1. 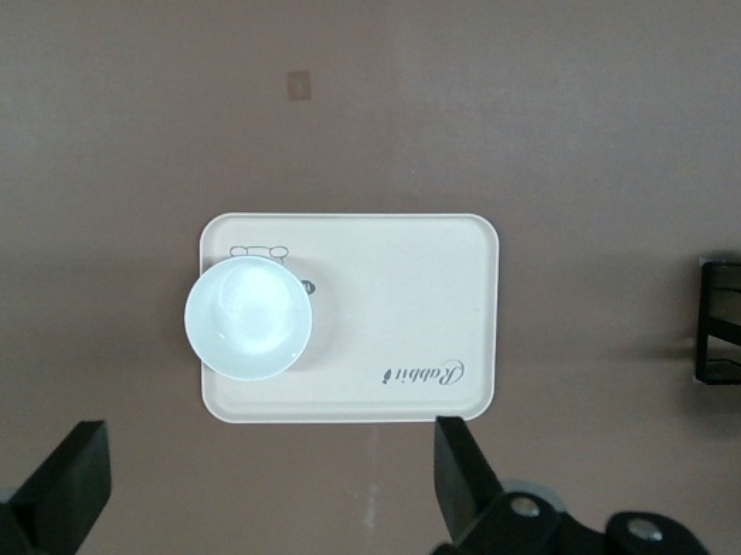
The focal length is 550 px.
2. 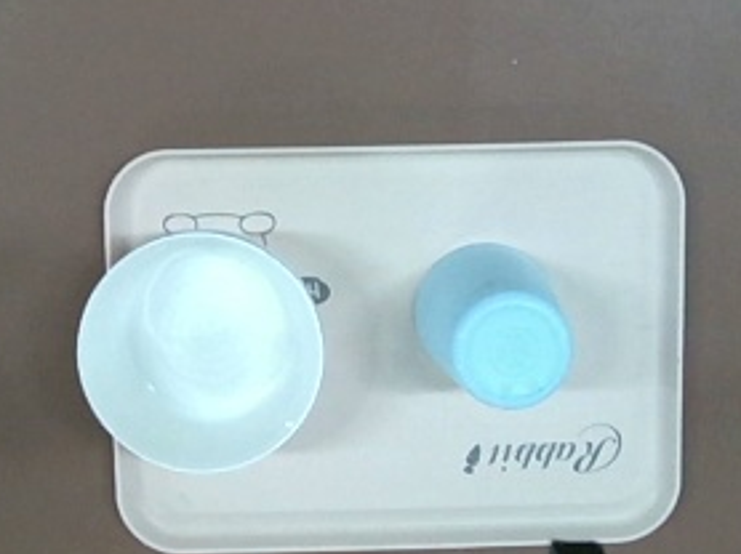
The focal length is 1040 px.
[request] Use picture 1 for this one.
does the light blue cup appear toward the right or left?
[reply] left
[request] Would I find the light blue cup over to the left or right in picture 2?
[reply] right
